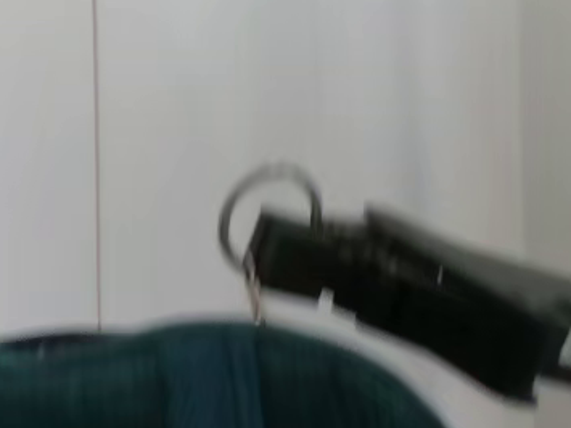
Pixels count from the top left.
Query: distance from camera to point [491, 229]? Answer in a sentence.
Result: I'd estimate 1.456 metres.
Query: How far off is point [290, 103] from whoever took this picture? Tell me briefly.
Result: 0.938 metres from the camera.
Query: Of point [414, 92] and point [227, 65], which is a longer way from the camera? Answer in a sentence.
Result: Point [414, 92] lies farther out.
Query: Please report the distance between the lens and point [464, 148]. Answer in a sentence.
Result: It's about 1.370 metres away.
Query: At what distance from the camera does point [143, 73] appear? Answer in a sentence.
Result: The camera is 0.743 metres from point [143, 73].
